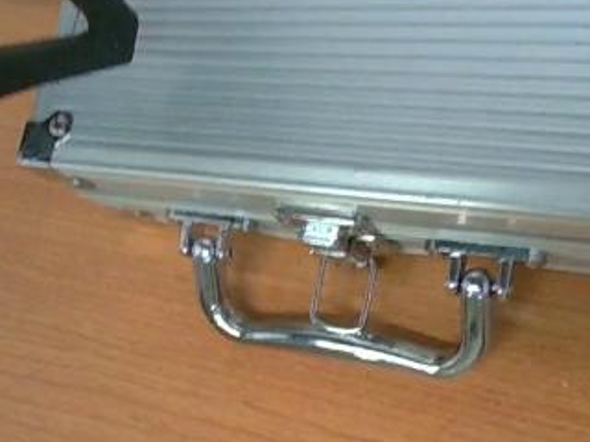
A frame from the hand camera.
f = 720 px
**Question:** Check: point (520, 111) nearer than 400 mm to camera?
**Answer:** Yep

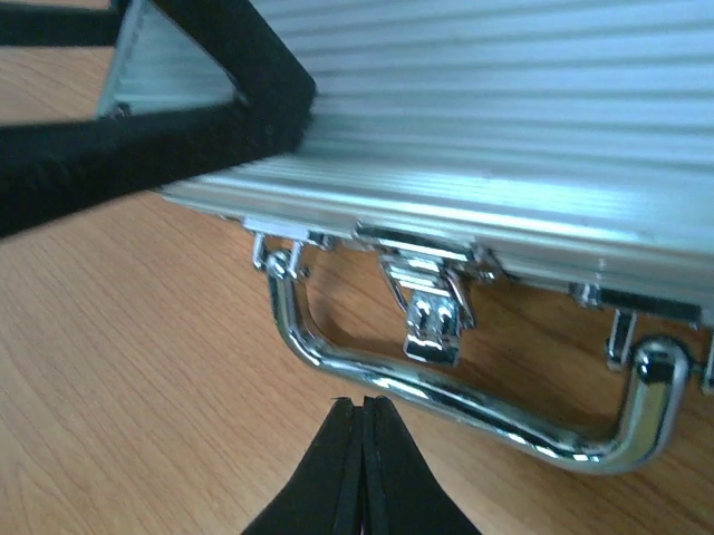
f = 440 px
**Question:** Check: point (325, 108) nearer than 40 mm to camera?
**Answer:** Nope

